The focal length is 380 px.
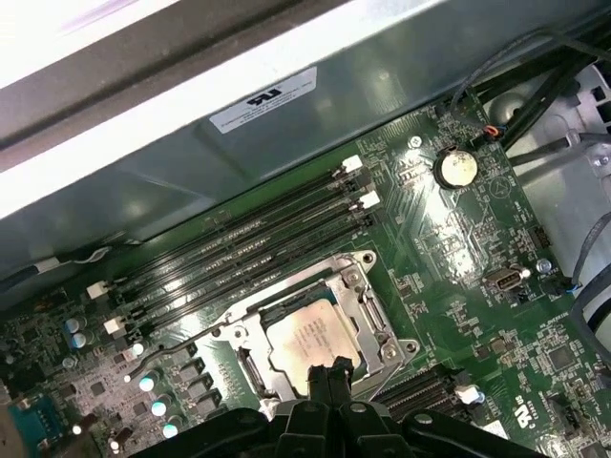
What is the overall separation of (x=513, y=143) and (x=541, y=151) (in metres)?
0.020

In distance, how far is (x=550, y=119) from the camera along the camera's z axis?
9.13 inches

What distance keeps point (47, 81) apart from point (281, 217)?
0.506ft

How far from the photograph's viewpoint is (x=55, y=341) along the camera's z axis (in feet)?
0.700

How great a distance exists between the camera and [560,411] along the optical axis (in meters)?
0.214

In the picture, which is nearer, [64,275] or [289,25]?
[289,25]

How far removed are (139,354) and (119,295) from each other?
0.117 feet

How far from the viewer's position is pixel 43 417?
208 mm

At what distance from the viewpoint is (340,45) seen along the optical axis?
62 millimetres

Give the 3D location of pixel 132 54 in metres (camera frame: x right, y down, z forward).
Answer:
(-0.028, -0.029, 0.060)

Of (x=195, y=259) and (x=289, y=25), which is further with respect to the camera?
(x=195, y=259)

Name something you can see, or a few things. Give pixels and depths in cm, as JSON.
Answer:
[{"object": "cpu", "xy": [307, 338], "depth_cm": 20.6}]

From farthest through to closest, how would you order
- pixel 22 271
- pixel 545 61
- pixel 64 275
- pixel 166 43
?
pixel 545 61, pixel 64 275, pixel 22 271, pixel 166 43

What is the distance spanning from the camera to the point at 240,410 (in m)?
0.109

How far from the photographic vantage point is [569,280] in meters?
0.207

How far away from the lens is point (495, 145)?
0.213 m

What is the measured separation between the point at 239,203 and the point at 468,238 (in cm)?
13.1

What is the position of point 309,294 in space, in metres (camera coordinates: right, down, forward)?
(0.003, 0.033, 0.209)
